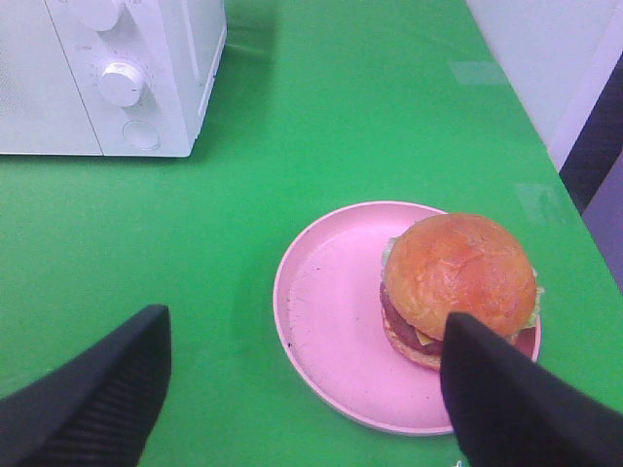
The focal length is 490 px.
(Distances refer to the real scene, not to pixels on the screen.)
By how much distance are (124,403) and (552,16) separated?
617mm

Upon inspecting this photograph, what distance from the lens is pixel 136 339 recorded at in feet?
0.311

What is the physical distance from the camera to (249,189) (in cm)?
50.9

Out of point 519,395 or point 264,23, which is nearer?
point 519,395

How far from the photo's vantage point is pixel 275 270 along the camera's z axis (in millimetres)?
438

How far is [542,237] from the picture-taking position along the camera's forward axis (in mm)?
467

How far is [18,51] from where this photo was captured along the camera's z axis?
0.423 m

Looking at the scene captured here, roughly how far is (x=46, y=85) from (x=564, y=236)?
503 millimetres

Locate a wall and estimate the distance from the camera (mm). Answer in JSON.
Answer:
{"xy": [546, 58], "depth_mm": 570}

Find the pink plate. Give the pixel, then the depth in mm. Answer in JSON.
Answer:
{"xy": [331, 310], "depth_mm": 407}

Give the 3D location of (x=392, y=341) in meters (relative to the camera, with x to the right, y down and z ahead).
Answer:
(0.062, 0.097, 0.375)

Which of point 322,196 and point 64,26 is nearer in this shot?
point 64,26

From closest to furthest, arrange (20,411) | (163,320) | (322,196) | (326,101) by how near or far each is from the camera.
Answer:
(20,411) → (163,320) → (322,196) → (326,101)

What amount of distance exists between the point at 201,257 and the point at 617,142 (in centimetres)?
48.4

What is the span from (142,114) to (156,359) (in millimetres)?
413

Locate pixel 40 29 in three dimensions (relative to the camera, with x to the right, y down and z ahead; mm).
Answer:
(-226, -156, 410)

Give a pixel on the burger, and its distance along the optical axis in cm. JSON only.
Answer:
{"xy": [458, 283], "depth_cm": 31.6}

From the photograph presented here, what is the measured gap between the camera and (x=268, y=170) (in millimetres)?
529

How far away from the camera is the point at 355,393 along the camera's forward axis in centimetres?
36.0

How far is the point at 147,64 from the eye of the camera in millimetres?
436
